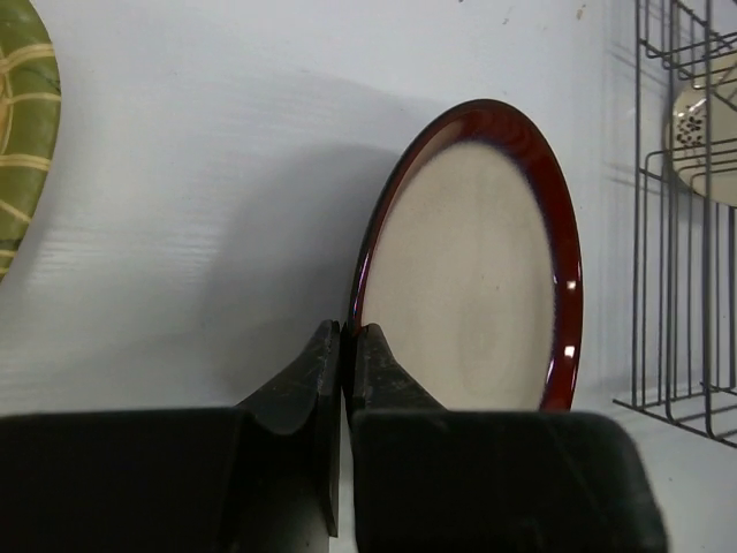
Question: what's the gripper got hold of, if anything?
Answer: The edge of a red-rimmed plate

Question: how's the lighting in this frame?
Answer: A bit dim, with soft shadows

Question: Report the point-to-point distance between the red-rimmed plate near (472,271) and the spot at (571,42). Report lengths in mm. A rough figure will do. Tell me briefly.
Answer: Roughly 260 mm.

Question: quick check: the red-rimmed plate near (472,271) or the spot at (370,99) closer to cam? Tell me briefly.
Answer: Going with the red-rimmed plate near (472,271).

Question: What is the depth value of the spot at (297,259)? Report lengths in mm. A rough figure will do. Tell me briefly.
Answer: Approximately 215 mm.

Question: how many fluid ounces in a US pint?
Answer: 16 fluid ounces

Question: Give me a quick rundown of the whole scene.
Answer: A black two-finger gripper is at the rim of a cream plate with a dark red edge, above a white surface. A dark wire rack is on the right with a pale, dark-patterned dish in it. Part of a round green item with pale yellow bands shows at the left edge.

